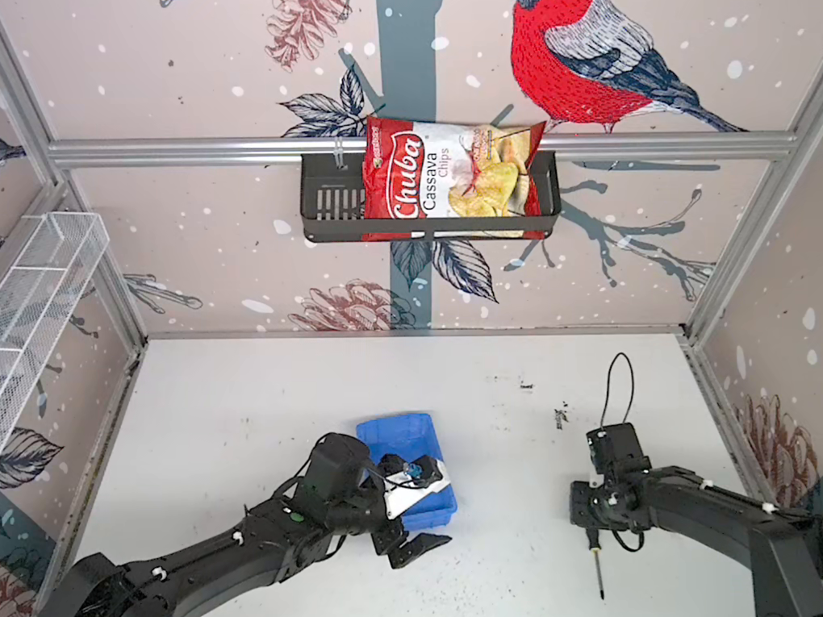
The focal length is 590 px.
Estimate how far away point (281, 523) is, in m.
0.637
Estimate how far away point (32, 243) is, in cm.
86.5
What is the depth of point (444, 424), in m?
1.096
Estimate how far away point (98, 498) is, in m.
0.992
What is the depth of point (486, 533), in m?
0.946
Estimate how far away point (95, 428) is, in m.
1.139
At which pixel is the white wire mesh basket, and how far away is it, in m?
(10, 329), 0.812 m
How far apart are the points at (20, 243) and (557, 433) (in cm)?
92.6
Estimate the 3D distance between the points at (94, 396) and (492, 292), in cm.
82.3
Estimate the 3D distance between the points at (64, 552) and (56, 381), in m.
0.288
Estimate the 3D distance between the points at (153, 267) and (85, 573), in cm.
80.8
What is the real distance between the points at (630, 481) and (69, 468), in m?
0.919
